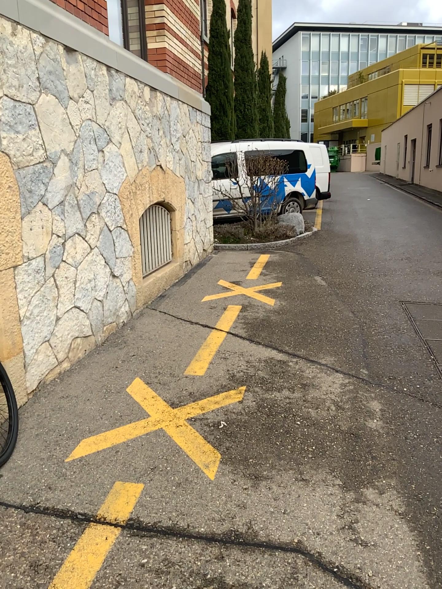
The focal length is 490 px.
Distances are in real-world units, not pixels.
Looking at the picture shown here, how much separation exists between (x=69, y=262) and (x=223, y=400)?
172 centimetres

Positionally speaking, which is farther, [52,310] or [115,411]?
[52,310]

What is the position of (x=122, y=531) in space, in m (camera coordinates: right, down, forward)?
(-0.42, 1.04, 2.08)

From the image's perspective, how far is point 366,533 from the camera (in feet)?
6.68

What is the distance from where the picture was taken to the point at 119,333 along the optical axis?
14.6 feet

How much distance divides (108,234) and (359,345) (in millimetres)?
2347

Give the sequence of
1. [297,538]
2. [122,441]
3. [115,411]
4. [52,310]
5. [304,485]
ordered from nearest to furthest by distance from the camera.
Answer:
1. [297,538]
2. [304,485]
3. [122,441]
4. [115,411]
5. [52,310]

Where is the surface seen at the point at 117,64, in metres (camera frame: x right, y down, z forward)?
(-0.89, -1.95, 4.27)

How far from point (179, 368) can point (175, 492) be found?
1417 millimetres

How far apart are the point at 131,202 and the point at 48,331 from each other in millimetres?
1762

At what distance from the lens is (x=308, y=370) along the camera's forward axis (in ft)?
11.9

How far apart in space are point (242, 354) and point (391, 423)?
137 centimetres

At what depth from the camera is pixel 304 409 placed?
3.05m

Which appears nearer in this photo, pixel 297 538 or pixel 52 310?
pixel 297 538

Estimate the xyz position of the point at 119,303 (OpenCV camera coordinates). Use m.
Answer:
(-0.94, 0.15, 4.59)

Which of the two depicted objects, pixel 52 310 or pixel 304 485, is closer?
pixel 304 485

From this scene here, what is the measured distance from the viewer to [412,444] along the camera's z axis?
2662 millimetres

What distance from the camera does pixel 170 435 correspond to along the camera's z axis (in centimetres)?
259

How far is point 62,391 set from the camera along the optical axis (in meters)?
3.29

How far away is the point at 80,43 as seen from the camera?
367 centimetres

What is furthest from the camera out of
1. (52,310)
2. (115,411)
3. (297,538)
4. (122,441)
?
(52,310)

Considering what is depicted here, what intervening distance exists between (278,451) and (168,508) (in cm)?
69

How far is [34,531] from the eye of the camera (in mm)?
2068
